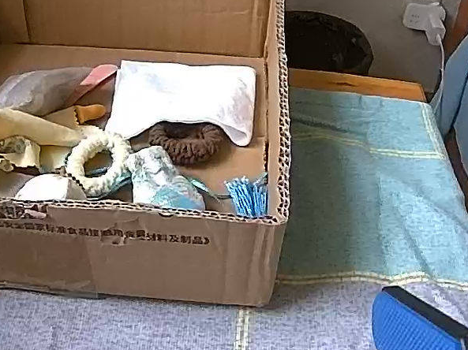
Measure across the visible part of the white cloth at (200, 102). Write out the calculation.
Actual size ≈ 10.4 cm
Opposite edges: (114, 97), (254, 106)
Size in pixels = √((254 − 114)² + (106 − 97)²) = 140 px
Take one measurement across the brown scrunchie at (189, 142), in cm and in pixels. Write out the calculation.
Actual size ≈ 4.7 cm
Opposite edges: (150, 143), (222, 144)
Size in pixels = √((222 − 150)² + (144 − 143)²) = 72 px
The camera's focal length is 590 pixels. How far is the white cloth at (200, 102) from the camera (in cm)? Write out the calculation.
Depth = focal length × actual size / size in pixels = 590 × 10.4 / 140 = 43.8 cm
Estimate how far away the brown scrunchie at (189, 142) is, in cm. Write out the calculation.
Depth = focal length × actual size / size in pixels = 590 × 4.7 / 72 = 38.5 cm
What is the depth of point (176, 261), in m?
0.294
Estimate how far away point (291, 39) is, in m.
1.181
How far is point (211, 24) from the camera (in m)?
0.472
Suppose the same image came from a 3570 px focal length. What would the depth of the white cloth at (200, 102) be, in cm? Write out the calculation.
Depth = focal length × actual size / size in pixels = 3570 × 10.4 / 140 = 265.2 cm
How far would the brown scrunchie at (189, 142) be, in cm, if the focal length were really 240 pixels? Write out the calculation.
Depth = focal length × actual size / size in pixels = 240 × 4.7 / 72 = 15.7 cm
